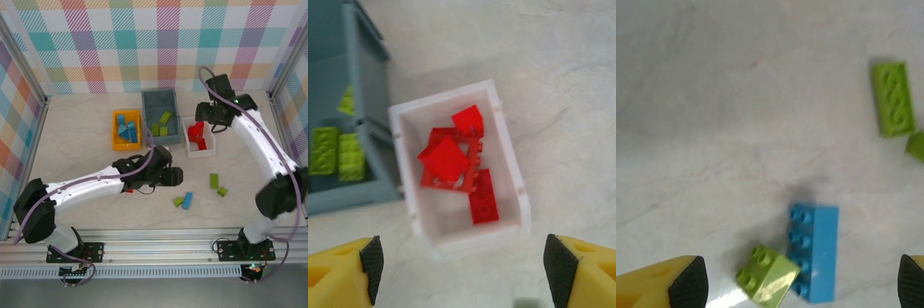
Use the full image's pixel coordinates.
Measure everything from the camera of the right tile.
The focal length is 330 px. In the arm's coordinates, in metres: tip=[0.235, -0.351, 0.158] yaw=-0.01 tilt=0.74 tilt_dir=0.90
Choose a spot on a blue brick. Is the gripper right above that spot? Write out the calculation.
Blue brick: at (818, 253)
Spot straight below the gripper: (697, 224)
Error right in the picture: about 0.071 m
Error up in the picture: about -0.020 m
Picture right, in the arm's axes = (cos(yaw), sin(yaw)) = (cos(-0.01), sin(-0.01)) = (1.000, -0.010)
Picture up, in the arm's axes = (-sin(yaw), cos(yaw)) = (0.010, 1.000)
Move = error right * picture right + error up * picture up = 0.071 * (1.000, -0.010) + (-0.020) * (0.010, 1.000) = (0.071, -0.021) m
Target = tip + move = (0.235, -0.351) + (0.071, -0.021) = (0.306, -0.372) m
Length of the move = sqrt(0.071^2 + (-0.021)^2) = 0.074 m
Lined up (within 0.02 m)? 0.074 >= 0.02, so no
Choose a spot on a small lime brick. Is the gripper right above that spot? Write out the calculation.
Small lime brick: at (766, 277)
Spot straight below the gripper: (697, 224)
Error right in the picture: about 0.034 m
Error up in the picture: about -0.031 m
Picture right, in the arm's axes = (cos(yaw), sin(yaw)) = (cos(-0.01), sin(-0.01)) = (1.000, -0.010)
Picture up, in the arm's axes = (-sin(yaw), cos(yaw)) = (0.010, 1.000)
Move = error right * picture right + error up * picture up = 0.034 * (1.000, -0.010) + (-0.031) * (0.010, 1.000) = (0.034, -0.031) m
Target = tip + move = (0.235, -0.351) + (0.034, -0.031) = (0.269, -0.382) m
Length of the move = sqrt(0.034^2 + (-0.031)^2) = 0.046 m
Lined up (within 0.02 m)? 0.046 >= 0.02, so no
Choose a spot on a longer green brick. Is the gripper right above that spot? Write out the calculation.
Longer green brick: at (892, 98)
Spot straight below the gripper: (697, 224)
Error right in the picture: about 0.156 m
Error up in the picture: about 0.097 m
Picture right, in the arm's axes = (cos(yaw), sin(yaw)) = (cos(-0.01), sin(-0.01)) = (1.000, -0.010)
Picture up, in the arm's axes = (-sin(yaw), cos(yaw)) = (0.010, 1.000)
Move = error right * picture right + error up * picture up = 0.156 * (1.000, -0.010) + 0.097 * (0.010, 1.000) = (0.157, 0.095) m
Target = tip + move = (0.235, -0.351) + (0.157, 0.095) = (0.392, -0.256) m
Length of the move = sqrt(0.157^2 + 0.095^2) = 0.184 m
Lined up (within 0.02 m)? 0.184 >= 0.02, so no
